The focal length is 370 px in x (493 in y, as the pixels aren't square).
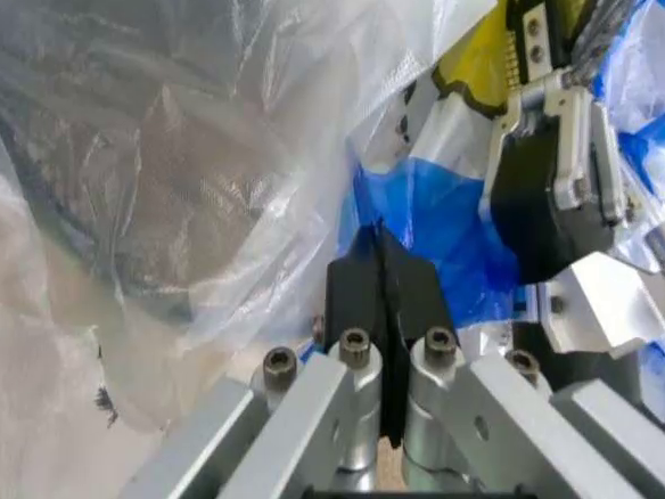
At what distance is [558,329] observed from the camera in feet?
0.499

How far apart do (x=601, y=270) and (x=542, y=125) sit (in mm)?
52

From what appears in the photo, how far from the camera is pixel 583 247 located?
152 millimetres

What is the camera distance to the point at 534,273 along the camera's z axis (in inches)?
6.37

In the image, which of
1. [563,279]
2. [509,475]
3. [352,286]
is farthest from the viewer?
[563,279]

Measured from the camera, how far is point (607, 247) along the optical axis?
0.528 feet

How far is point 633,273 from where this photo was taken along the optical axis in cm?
14.4

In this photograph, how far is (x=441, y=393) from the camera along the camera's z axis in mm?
81

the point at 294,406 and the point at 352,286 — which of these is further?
the point at 352,286

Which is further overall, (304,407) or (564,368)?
(564,368)

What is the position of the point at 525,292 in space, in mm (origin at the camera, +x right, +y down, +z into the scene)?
(87, 14, 164)

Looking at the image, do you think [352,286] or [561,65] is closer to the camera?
[352,286]

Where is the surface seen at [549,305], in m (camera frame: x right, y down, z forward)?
(0.093, 0.018, 0.155)

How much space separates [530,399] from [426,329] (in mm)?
32

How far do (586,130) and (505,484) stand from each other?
0.128 metres

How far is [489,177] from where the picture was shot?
6.70 inches

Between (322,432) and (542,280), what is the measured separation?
13.2 centimetres

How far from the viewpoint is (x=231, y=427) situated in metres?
0.070

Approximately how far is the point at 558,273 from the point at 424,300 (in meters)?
0.086

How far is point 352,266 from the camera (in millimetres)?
121

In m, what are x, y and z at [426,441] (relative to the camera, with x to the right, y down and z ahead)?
(0.023, 0.035, 0.089)

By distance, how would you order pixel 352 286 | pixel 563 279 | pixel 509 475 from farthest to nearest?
pixel 563 279 > pixel 352 286 > pixel 509 475
